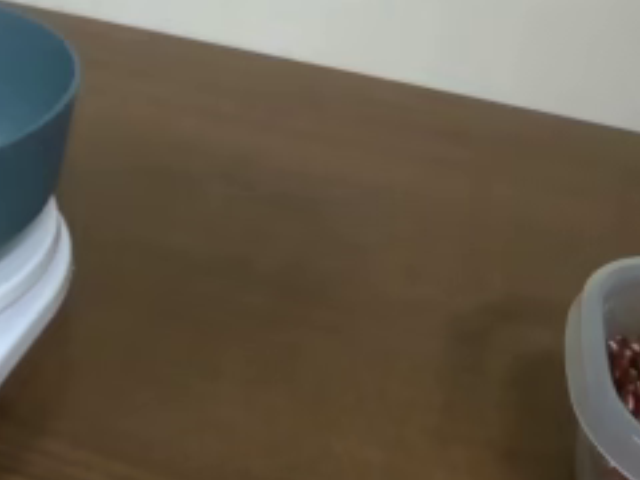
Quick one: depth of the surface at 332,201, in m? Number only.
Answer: 0.484
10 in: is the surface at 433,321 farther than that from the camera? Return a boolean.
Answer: True
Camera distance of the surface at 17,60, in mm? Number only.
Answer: 370
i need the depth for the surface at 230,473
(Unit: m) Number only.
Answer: 0.320
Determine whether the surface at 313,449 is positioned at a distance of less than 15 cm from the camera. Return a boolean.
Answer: False
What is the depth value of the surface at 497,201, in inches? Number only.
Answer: 20.0
